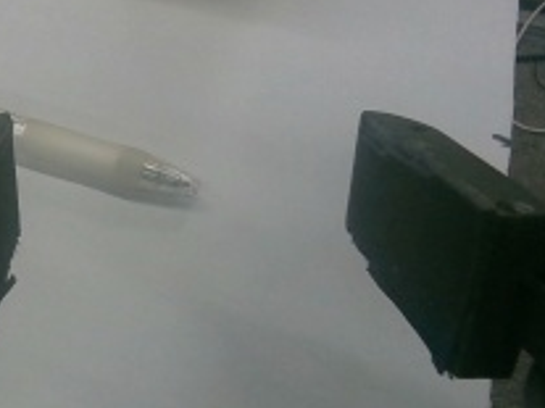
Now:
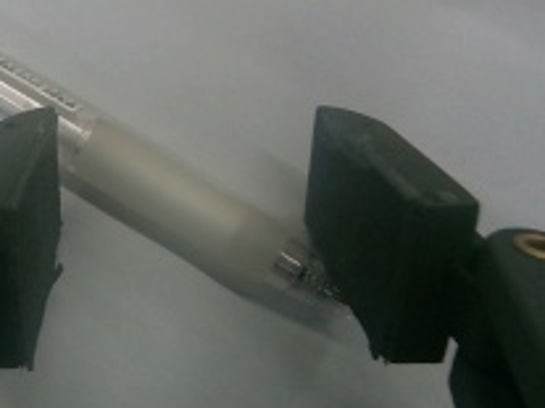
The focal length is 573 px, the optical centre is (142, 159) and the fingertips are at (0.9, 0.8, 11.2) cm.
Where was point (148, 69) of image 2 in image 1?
[62, 92]
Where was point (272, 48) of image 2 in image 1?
[141, 68]
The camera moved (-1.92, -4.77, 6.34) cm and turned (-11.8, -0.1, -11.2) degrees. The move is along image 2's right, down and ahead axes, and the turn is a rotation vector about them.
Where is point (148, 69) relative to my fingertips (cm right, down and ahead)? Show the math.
Same point in image 1: (62, 92)
Lens distortion: small
With the camera's turn undone = (62, 92) rotated by (11.8, 0.1, 11.2) degrees = (86, -47)
Shift in y = -47 - 69 = -116 px
Pixels from centre = -47 - 159 = -206 px
Depth = (focal length * move down - pixels from centre * move ahead) / shift = (573 * (-4.77) - (-206) * 6.34) / (-116) = (-2733.21 - (-1306.04)) / (-116) = -1427.17 / (-116) = 12.3 cm
Right of the camera = (x - centre x) * depth / focal length = (148 - 142) * 12.3 / 573 = 0.1 cm
Down from the camera = (y - centre y) * depth / focal length = (69 - 159) * 12.3 / 573 = -1.9 cm
From the fingertips = (right, down, depth) - fingertips = (0.1, -1.9, 12.3) - (0.9, 0.8, 11.2) = (-0.8, -2.7, 1.1) cm
Would closing now pinch that exact spot? no
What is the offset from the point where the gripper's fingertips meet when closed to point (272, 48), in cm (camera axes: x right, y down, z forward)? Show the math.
Same point in image 1: (141, 68)
Lens distortion: small
With the camera's turn undone = (141, 68) rotated by (11.8, 0.1, 11.2) degrees = (173, -56)
Shift in y = -56 - 48 = -104 px
Pixels from centre = -56 - 159 = -215 px
Depth = (focal length * move down - pixels from centre * move ahead) / shift = (573 * (-4.77) - (-215) * 6.34) / (-104) = (-2733.21 - (-1363.1)) / (-104) = -1370.11 / (-104) = 13.2 cm
Right of the camera = (x - centre x) * depth / focal length = (272 - 142) * 13.2 / 573 = 3.0 cm
Down from the camera = (y - centre y) * depth / focal length = (48 - 159) * 13.2 / 573 = -2.6 cm
From the fingertips = (right, down, depth) - fingertips = (3.0, -2.6, 13.2) - (0.9, 0.8, 11.2) = (2.1, -3.4, 2.0) cm
Would closing now pinch that exact spot? no
